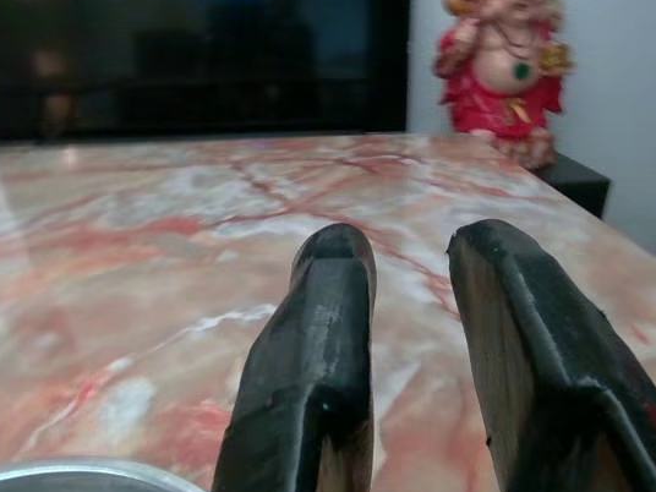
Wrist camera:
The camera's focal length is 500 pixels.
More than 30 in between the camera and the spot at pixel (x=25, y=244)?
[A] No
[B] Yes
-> [A]
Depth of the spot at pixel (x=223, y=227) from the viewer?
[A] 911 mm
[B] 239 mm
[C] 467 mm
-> [C]
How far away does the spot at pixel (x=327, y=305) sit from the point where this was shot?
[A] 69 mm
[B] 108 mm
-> [A]
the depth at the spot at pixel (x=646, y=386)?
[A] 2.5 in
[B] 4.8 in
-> [A]
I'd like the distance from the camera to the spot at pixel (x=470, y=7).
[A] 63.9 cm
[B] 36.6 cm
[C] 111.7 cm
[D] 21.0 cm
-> [C]
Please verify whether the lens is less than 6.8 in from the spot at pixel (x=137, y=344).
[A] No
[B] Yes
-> [A]
